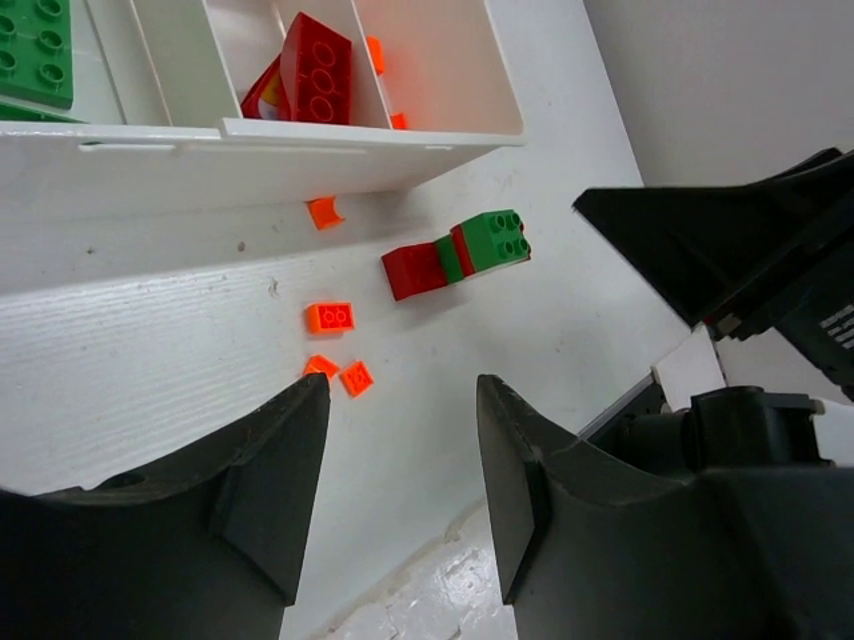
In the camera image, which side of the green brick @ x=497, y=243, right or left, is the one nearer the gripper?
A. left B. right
A.

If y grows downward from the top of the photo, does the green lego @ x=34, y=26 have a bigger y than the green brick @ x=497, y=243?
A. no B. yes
A.

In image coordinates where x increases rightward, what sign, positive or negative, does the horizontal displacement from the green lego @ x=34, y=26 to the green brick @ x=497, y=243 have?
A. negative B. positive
B.

